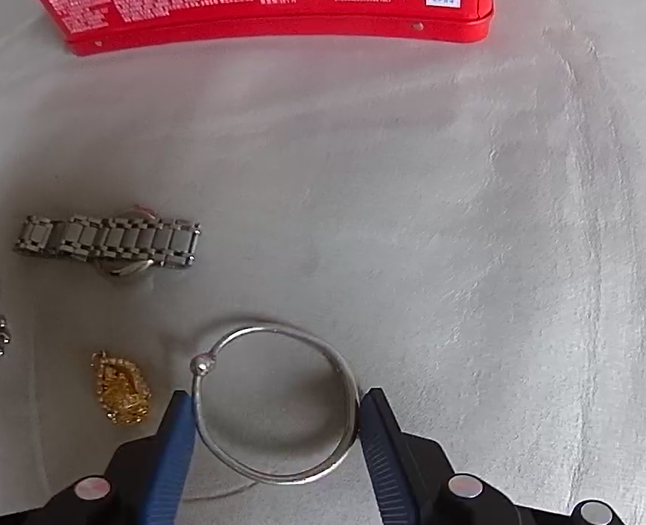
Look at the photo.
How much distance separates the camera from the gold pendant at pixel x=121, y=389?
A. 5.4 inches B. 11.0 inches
A.
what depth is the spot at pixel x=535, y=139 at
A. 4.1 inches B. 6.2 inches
B.
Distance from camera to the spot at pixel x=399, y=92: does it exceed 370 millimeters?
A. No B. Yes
A.
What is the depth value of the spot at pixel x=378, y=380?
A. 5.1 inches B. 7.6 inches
A.
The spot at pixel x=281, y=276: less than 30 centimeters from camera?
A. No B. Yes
B.
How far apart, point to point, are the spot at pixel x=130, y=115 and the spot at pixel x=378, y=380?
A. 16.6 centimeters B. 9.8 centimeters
A.
